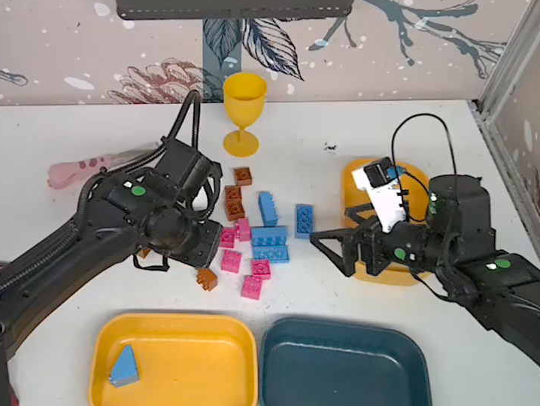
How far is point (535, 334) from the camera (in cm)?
53.4
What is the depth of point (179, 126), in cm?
69.2
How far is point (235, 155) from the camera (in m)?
1.170
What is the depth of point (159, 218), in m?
0.599
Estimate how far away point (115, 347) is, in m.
0.882
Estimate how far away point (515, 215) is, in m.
1.067
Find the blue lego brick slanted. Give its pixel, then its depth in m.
(125, 371), 0.844 m
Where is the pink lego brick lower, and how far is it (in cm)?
(231, 261), 97.6 cm
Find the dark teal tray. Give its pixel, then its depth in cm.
(331, 380), 84.6 cm
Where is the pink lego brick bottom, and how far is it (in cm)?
(250, 288), 94.3 cm
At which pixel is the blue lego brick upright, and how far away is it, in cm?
(268, 206), 105.6 cm
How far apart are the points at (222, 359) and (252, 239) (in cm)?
22.2
